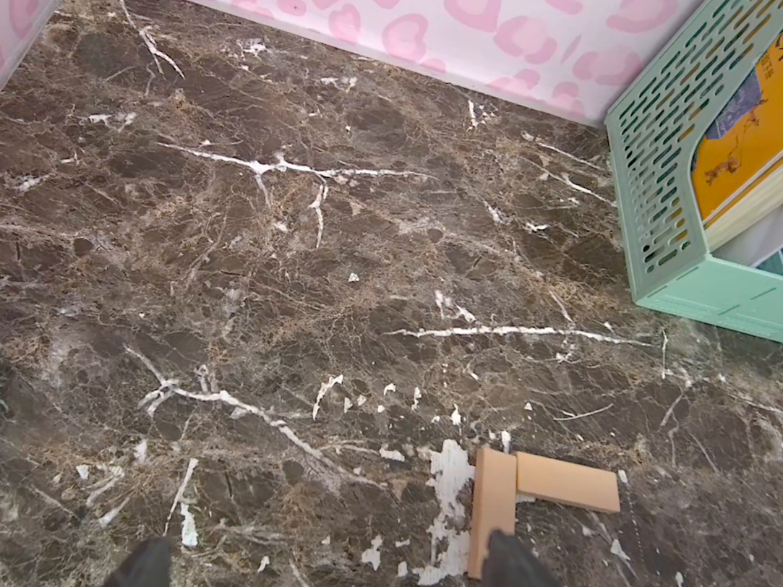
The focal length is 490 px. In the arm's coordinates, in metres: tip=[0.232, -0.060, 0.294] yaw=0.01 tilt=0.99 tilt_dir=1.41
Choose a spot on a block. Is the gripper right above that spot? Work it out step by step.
Block: at (549, 478)
Going straight down, the gripper lands at: (226, 570)
Offset right in the picture ≈ 0.249 m
Offset up in the picture ≈ 0.059 m
Picture right, in the arm's axes = (cos(yaw), sin(yaw)) = (cos(0.01), sin(0.01)) = (1.000, 0.010)
Picture up, in the arm's axes = (-sin(yaw), cos(yaw)) = (-0.010, 1.000)
Move = offset right × picture right + offset up × picture up = 0.249 × (1.000, 0.010) + 0.059 × (-0.010, 1.000) = (0.248, 0.061) m
New position = tip + move = (0.232, -0.060) + (0.248, 0.061) = (0.480, 0.001) m
Length of the move = √(0.248² + 0.061²) = 0.255 m
Lined up (within 0.02 m)? 0.255 ≥ 0.02, so no
